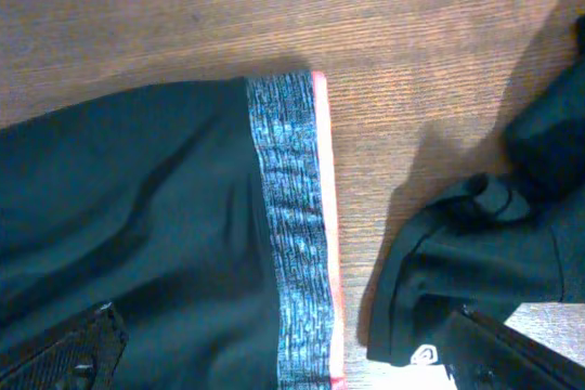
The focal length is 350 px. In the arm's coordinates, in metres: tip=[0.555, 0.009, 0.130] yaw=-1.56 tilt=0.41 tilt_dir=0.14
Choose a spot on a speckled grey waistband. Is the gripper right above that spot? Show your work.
Speckled grey waistband: at (281, 93)
Going straight down, the gripper lands at: (295, 246)
Offset right in the image ≈ -0.010 m
Offset up in the image ≈ 0.093 m
Image right, in the arm's axes = (cos(yaw), sin(yaw)) = (cos(-1.56), sin(-1.56)) = (0.011, -1.000)
Image up, in the arm's axes = (-sin(yaw), cos(yaw)) = (1.000, 0.011)
Move = offset right × image right + offset up × image up = -0.010 × (0.011, -1.000) + 0.093 × (1.000, 0.011) = (0.093, 0.011) m
New position = tip + move = (0.555, 0.009) + (0.093, 0.011) = (0.648, 0.020) m
Length of the move = √(0.093² + 0.011²) = 0.094 m
Lined up (within 0.02 m)? 0.094 ≥ 0.02, so no
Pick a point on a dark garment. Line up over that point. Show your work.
Dark garment: at (519, 238)
Going straight down, the gripper lands at: (295, 246)
Offset right in the image ≈ 0.118 m
Offset up in the image ≈ 0.011 m
Image right, in the arm's axes = (cos(yaw), sin(yaw)) = (cos(-1.56), sin(-1.56)) = (0.011, -1.000)
Image up, in the arm's axes = (-sin(yaw), cos(yaw)) = (1.000, 0.011)
Move = offset right × image right + offset up × image up = 0.118 × (0.011, -1.000) + 0.011 × (1.000, 0.011) = (0.012, -0.118) m
New position = tip + move = (0.555, 0.009) + (0.012, -0.118) = (0.567, -0.109) m
Length of the move = √(0.012² + (-0.118)²) = 0.119 m
Already lined up (within 0.02 m)? 0.119 ≥ 0.02, so no
